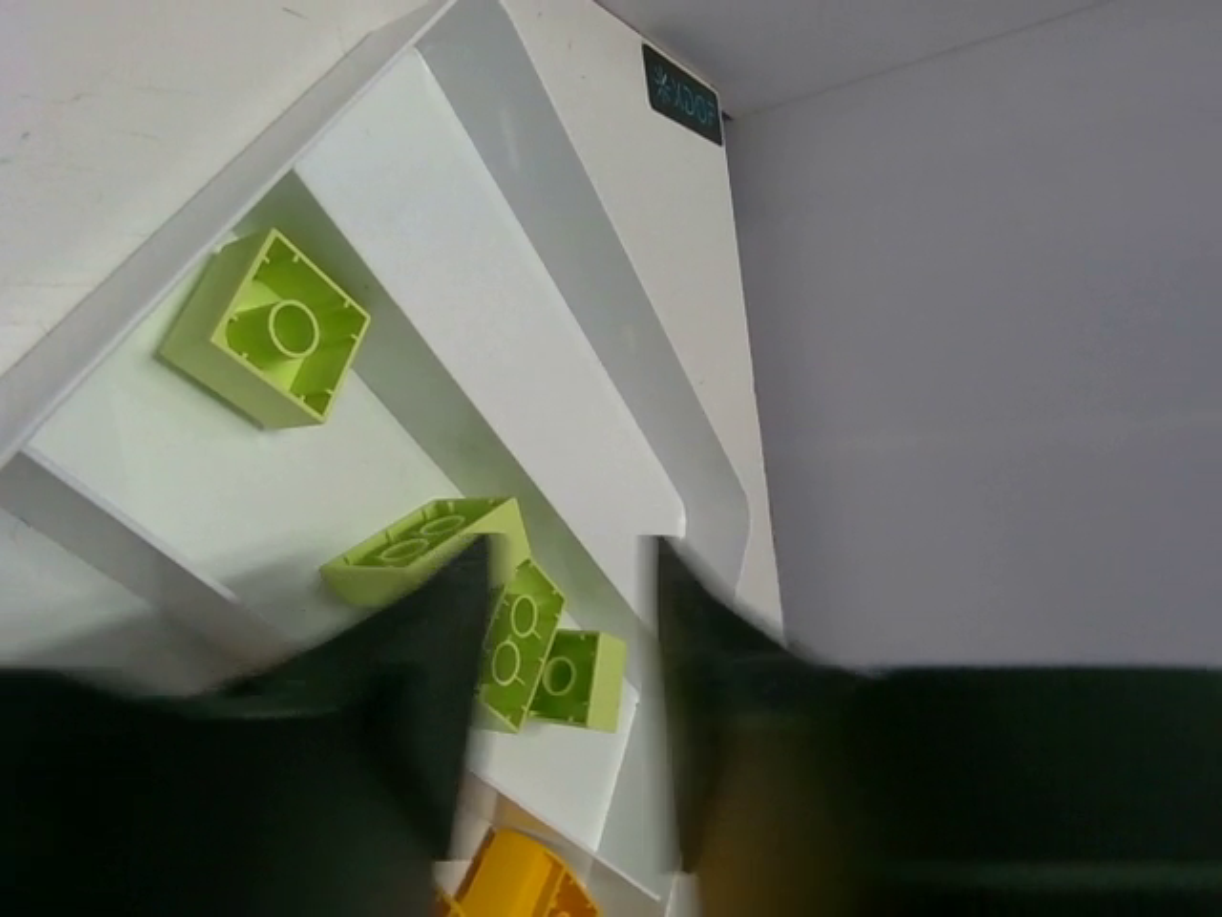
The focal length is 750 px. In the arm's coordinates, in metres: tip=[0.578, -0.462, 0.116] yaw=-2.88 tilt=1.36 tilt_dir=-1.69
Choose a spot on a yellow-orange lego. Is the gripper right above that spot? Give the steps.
Yellow-orange lego: pixel (516, 877)
Going straight down, the gripper lands at: (298, 571)
Offset right in the picture ~ 0.083 m
Offset up in the picture ~ -0.087 m
Picture right, in the arm's axes = (cos(yaw), sin(yaw)) = (cos(-2.88), sin(-2.88)) = (-0.966, -0.259)
Picture up, in the arm's axes = (-sin(yaw), cos(yaw)) = (0.259, -0.966)
Move = offset right * picture right + offset up * picture up = 0.083 * (-0.966, -0.259) + (-0.087) * (0.259, -0.966) = (-0.103, 0.063) m
Target = tip + move = (0.578, -0.462) + (-0.103, 0.063) = (0.475, -0.399) m
Length of the move = sqrt((-0.103)**2 + 0.063**2) = 0.121 m
Lined up (within 0.02 m)? 0.121 >= 0.02, so no
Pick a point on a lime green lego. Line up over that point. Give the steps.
Lime green lego: pixel (264, 333)
Going straight down, the gripper lands at: (298, 571)
Offset right in the picture ~ -0.033 m
Offset up in the picture ~ 0.047 m
Picture right, in the arm's axes = (cos(yaw), sin(yaw)) = (cos(-2.88), sin(-2.88)) = (-0.966, -0.259)
Picture up, in the arm's axes = (-sin(yaw), cos(yaw)) = (0.259, -0.966)
Move = offset right * picture right + offset up * picture up = -0.033 * (-0.966, -0.259) + 0.047 * (0.259, -0.966) = (0.044, -0.037) m
Target = tip + move = (0.578, -0.462) + (0.044, -0.037) = (0.622, -0.499) m
Length of the move = sqrt(0.044**2 + (-0.037)**2) = 0.057 m
Lined up already (within 0.02 m)? 0.057 >= 0.02, so no
